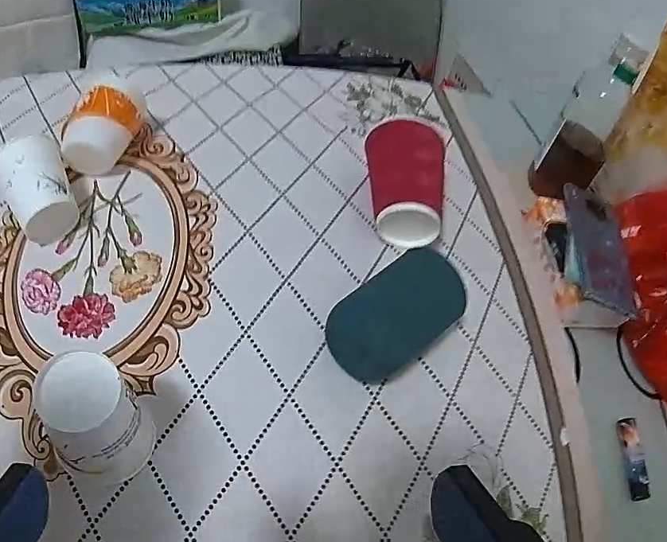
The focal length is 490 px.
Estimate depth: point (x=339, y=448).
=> around 34.1 cm
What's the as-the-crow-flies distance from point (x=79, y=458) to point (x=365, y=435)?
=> around 20.5 cm
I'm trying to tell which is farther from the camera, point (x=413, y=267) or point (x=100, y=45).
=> point (x=100, y=45)
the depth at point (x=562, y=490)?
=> around 35.9 cm
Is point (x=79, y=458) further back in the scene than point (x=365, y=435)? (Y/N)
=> N
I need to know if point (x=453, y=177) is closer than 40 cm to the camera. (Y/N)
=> N
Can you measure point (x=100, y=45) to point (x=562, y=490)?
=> around 121.9 cm
